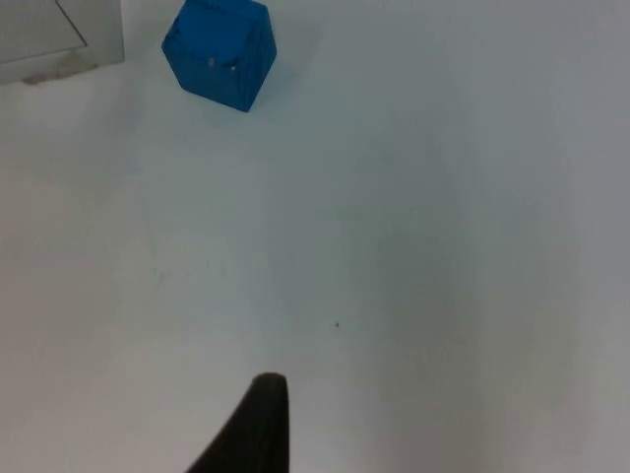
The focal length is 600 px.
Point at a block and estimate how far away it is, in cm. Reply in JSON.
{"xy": [219, 52], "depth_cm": 35.4}
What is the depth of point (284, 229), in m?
0.371
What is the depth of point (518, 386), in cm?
33.3
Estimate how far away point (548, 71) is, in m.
0.390
